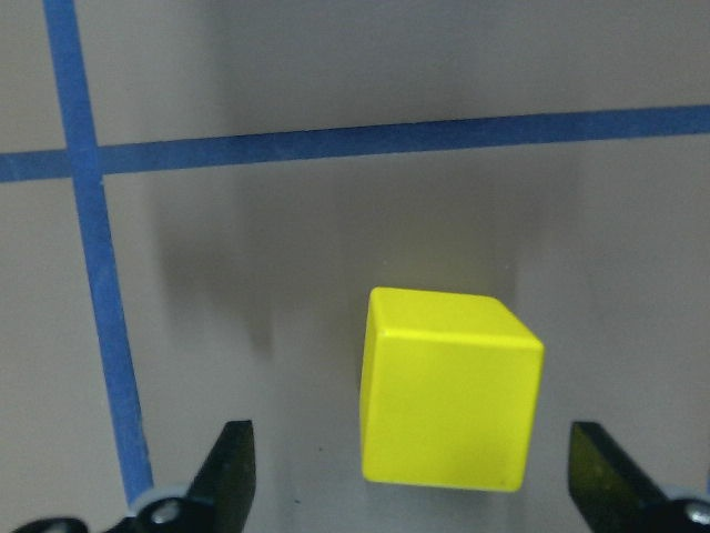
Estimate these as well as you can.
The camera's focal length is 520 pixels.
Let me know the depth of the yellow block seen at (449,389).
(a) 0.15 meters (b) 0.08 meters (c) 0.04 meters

a

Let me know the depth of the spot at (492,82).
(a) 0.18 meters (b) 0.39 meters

a

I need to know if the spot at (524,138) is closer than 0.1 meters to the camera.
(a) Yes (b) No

b

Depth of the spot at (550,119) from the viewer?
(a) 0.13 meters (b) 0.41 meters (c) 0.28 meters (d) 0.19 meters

d

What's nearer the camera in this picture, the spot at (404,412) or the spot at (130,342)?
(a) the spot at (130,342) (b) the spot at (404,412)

b

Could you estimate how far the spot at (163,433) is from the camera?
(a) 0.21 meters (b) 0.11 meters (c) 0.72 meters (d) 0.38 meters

a

